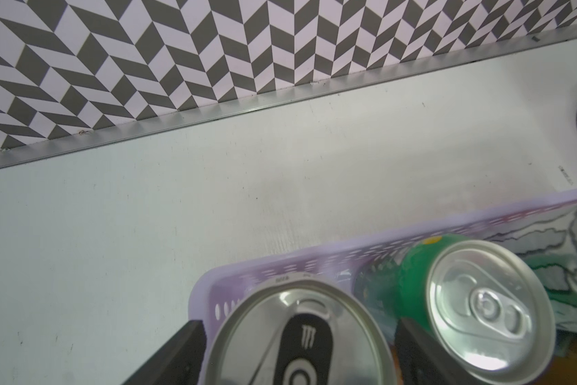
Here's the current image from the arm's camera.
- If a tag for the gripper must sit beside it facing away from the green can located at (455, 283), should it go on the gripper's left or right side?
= left
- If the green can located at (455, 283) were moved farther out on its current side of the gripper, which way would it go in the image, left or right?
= right
